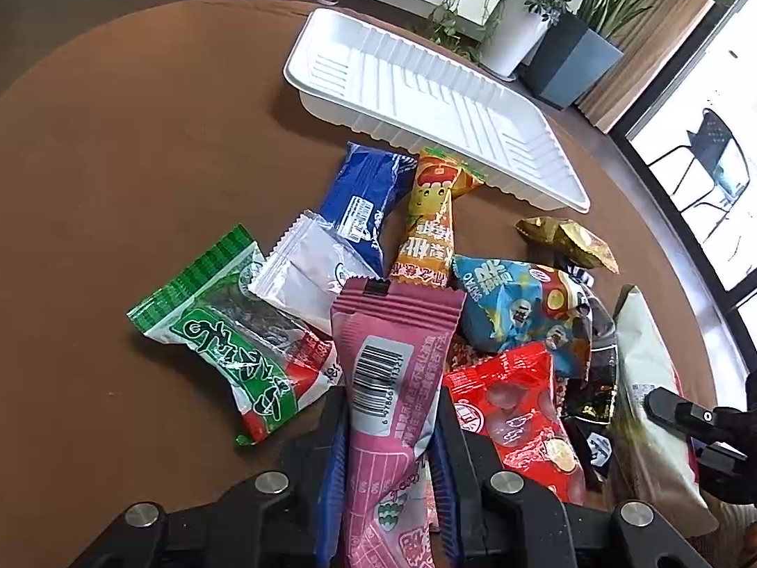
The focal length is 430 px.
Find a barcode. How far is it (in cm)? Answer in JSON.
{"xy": [378, 374], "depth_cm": 10.0}
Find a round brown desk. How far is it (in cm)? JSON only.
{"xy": [73, 234], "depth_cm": 15.4}
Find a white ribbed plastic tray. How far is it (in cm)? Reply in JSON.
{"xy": [427, 103], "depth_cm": 36.5}
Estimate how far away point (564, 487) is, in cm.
13.3
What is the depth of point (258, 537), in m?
0.061
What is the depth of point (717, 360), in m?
1.492
